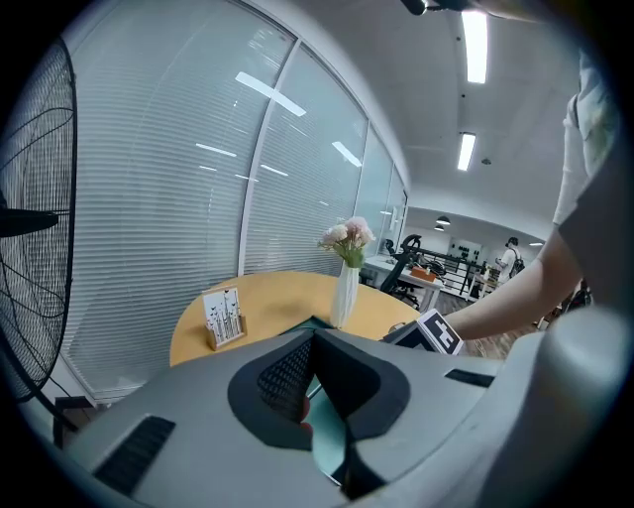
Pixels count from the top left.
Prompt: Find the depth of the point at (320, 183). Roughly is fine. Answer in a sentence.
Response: The point at (320, 183) lies at roughly 1.02 meters from the camera.

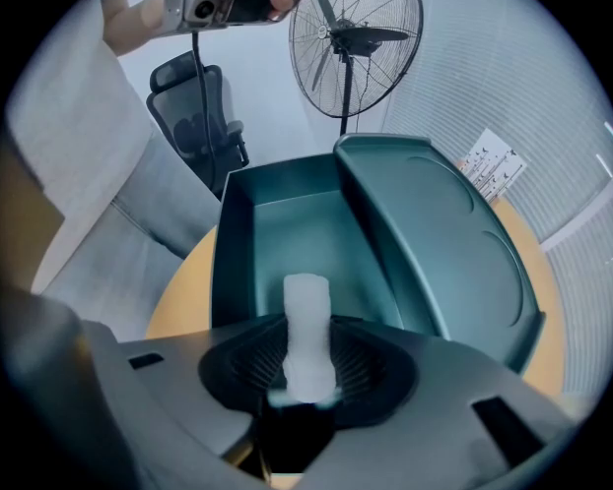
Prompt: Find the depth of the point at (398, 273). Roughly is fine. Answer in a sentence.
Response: The point at (398, 273) lies at roughly 0.10 meters from the camera.

